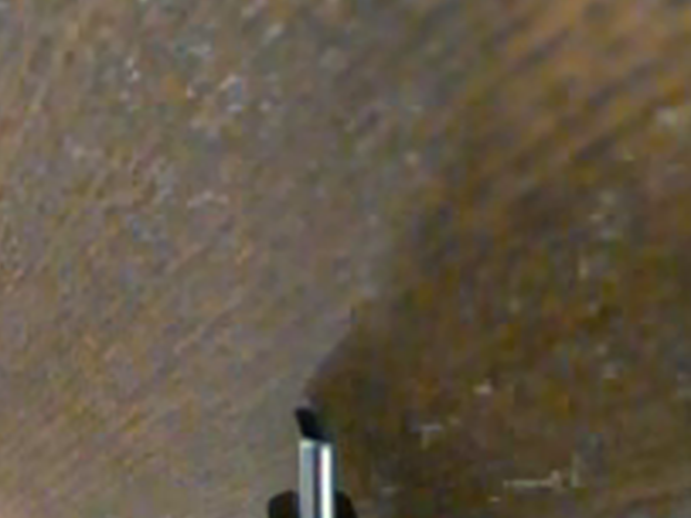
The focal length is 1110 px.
Input: I wonder if the spot at pixel 199,373 is further away from the camera than the spot at pixel 454,294. True or false?
Output: true
Input: How far do you reckon the spot at pixel 148,175 is from the spot at pixel 199,373? Tell me briefly.
Output: About 20 mm apart.
Input: distance from camera to the spot at pixel 148,175? Tell me briefly.
Output: Its depth is about 77 mm.
